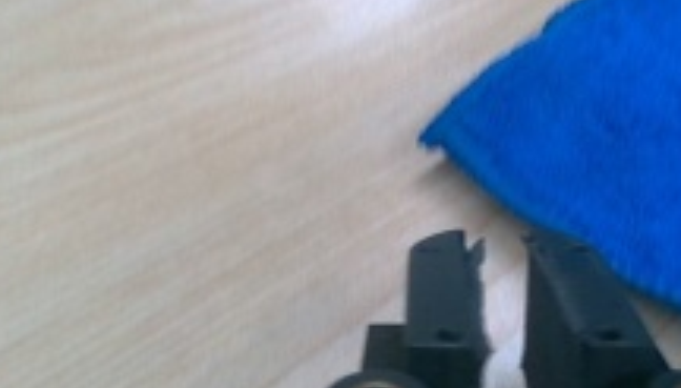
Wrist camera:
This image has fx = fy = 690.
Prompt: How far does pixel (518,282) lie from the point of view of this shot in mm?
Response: ~124 mm

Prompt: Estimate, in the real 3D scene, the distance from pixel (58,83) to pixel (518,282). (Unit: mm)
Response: ~124 mm

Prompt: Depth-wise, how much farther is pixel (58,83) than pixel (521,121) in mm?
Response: ~45 mm

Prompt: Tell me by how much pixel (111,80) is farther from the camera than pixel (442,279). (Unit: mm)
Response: ~92 mm

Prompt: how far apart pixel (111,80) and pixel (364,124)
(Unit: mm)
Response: ~65 mm

